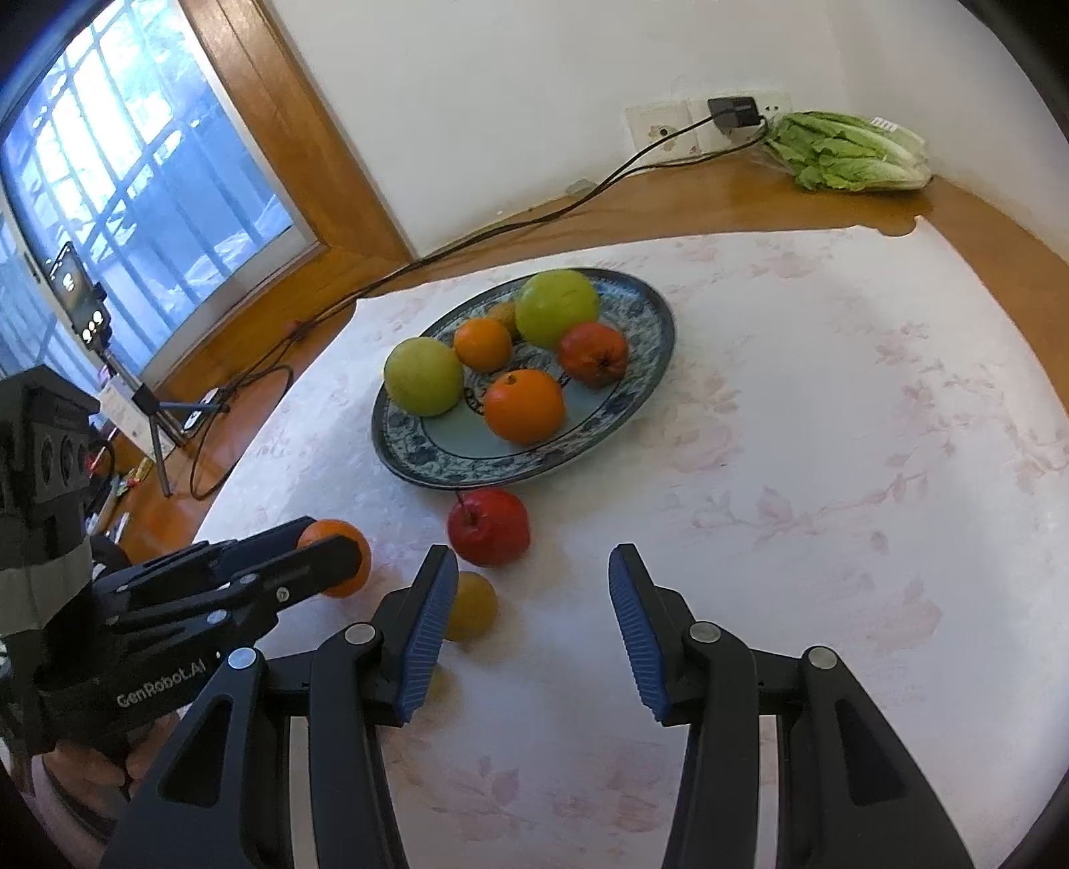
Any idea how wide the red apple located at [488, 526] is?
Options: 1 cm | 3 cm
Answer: 3 cm
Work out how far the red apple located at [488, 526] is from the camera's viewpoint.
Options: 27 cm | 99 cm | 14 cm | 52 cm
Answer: 14 cm
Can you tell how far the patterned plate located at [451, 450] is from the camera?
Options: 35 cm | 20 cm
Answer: 20 cm
